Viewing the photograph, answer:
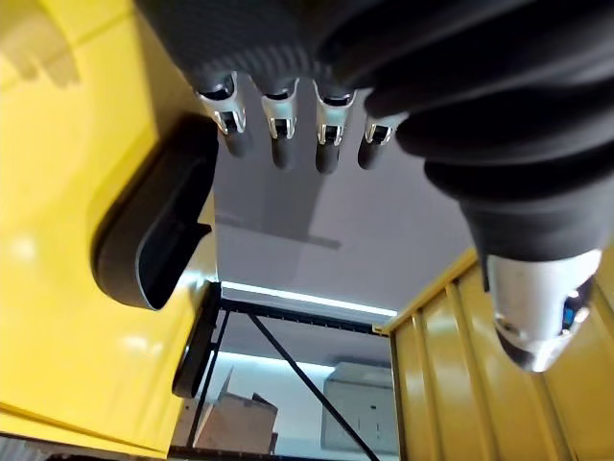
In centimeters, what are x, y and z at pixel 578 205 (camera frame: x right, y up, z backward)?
(5.6, 0.9, -6.4)

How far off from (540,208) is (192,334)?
0.777 meters

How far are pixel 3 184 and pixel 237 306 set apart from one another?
89.5cm

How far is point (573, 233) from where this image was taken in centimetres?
7.2

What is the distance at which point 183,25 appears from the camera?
8.8 cm

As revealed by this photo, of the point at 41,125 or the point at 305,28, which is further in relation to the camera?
the point at 41,125

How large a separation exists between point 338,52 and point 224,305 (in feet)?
3.368

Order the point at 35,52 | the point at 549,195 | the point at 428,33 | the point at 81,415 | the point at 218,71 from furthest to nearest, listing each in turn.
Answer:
the point at 81,415 > the point at 35,52 > the point at 218,71 > the point at 549,195 > the point at 428,33

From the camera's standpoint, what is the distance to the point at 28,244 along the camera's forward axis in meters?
0.184

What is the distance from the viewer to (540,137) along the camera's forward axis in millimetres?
55

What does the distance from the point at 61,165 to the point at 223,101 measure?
0.131 meters

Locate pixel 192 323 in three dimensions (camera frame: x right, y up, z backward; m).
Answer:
(-0.288, -0.175, -0.713)

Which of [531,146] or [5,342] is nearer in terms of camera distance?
[531,146]

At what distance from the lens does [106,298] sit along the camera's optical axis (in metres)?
0.289

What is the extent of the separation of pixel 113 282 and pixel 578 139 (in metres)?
0.317

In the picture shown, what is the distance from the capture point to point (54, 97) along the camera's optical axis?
17.7 cm

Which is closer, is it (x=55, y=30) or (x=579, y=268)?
(x=579, y=268)

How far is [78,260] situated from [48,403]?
0.119 meters

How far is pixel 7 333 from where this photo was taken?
0.595 ft

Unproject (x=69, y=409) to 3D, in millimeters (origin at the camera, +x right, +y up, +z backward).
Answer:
(-223, -146, -273)

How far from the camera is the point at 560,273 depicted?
0.084 metres

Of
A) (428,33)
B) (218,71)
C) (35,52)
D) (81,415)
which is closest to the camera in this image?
(428,33)

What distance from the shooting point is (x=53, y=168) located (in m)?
0.189
